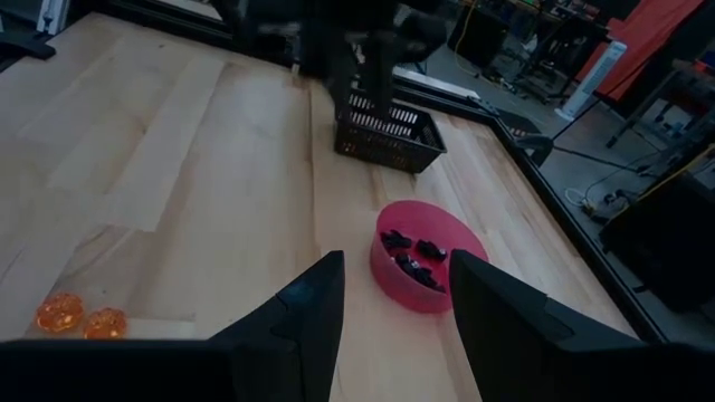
* **range to the orange pumpkin seen at (58, 316) from gripper tips (millimetres):** 244
* **tool tip to the pink bowl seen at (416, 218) along axis (millimetres):** 269
* **L/R offset from the gripper to the pink bowl (millimetres):** right: 48
